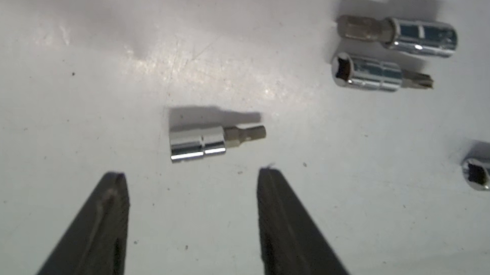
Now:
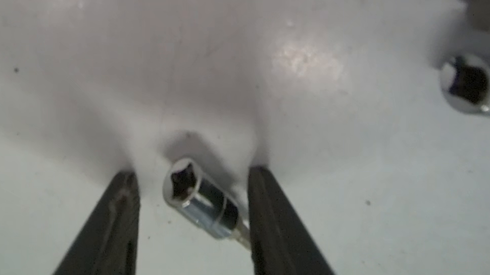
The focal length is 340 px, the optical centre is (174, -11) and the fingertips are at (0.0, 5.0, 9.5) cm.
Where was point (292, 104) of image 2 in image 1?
[247, 91]
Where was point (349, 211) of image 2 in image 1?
[293, 172]
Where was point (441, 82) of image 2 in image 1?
[332, 71]
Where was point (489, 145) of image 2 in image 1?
[373, 115]
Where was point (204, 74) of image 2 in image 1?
[191, 72]
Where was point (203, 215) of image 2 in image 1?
[193, 153]
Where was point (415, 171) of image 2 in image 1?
[331, 137]
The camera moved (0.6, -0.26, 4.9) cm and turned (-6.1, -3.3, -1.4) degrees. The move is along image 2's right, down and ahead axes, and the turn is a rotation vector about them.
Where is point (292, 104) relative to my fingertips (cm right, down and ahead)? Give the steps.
Same point in image 1: (247, 91)
Lens distortion: small
Without the rotation = (247, 91) rotated by (6.1, 3.3, 1.4) degrees = (264, 56)
Disparity in y = 56 − 104 = -48 px
Pixels from centre = 56 − (-11) = 67 px
Depth = (focal length × move down − pixels from centre × move ahead) ÷ disparity = (340 × (-0.26) − 67 × 4.9) ÷ (-48) = (-88.4 − 328.3) ÷ (-48) = -416.7 ÷ (-48) = 8.7 cm
Right of the camera = (x − centre x) × depth ÷ focal length = (292 − 174) × 8.7 ÷ 340 = 3.0 cm
Down from the camera = (y − centre y) × depth ÷ focal length = (104 − (-11)) × 8.7 ÷ 340 = 2.9 cm
From the fingertips = (right, down, depth) − fingertips = (3.0, 2.9, 8.7) − (0.0, 5.0, 9.5) = (3.0, -2.1, -0.8) cm
Between the fingers? no
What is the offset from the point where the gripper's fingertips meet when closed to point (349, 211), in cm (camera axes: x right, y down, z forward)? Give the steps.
Same point in image 1: (293, 172)
Lens distortion: small
Without the rotation = (293, 172) rotated by (6.1, 3.3, 1.4) degrees = (305, 134)
Disparity in y = 134 − 211 = -77 px
Pixels from centre = 134 − (-11) = 145 px
Depth = (focal length × move down − pixels from centre × move ahead) ÷ disparity = (340 × (-0.26) − 145 × 4.9) ÷ (-77) = (-88.4 − 710.5) ÷ (-77) = -798.9 ÷ (-77) = 10.4 cm
Right of the camera ≈ 5.3 cm
Down from the camera ≈ 6.4 cm
From the fingertips = (right, down, depth) − fingertips = (5.3, 6.4, 10.4) − (0.0, 5.0, 9.5) = (5.3, 1.4, 0.9) cm
Between the fingers? no
